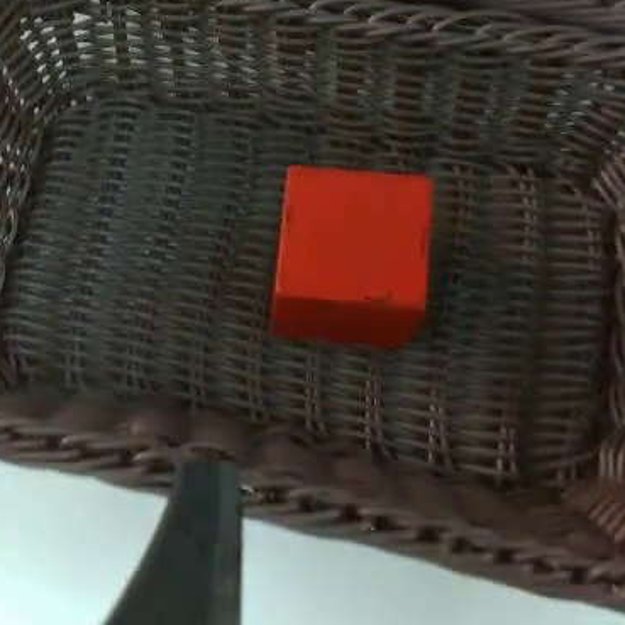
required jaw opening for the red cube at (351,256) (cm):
5.0
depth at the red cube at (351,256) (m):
0.341
